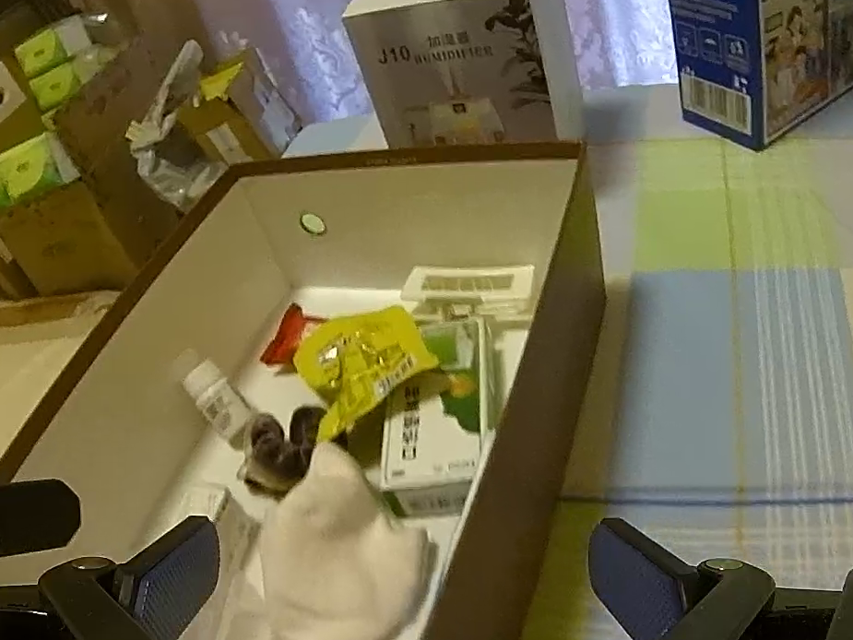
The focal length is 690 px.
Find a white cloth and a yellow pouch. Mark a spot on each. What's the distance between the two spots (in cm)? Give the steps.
White cloth: pixel (342, 574), depth ≈ 30.8 cm
Yellow pouch: pixel (361, 361), depth ≈ 39.4 cm
Offset in the image plane ≈ 9.8 cm
Depth offset = 39.4 - 30.8 = 8.6 cm
Straight-line distance = sqrt(offset in the image plane^2 + depth offset^2) = sqrt(9.8^2 + 8.6^2) = 13.0 cm
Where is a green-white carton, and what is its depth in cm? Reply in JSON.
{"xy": [434, 454], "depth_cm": 34.2}
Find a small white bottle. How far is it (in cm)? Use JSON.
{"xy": [218, 398], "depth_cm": 41.0}
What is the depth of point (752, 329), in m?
0.375
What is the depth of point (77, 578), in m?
0.086
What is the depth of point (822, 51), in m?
0.463
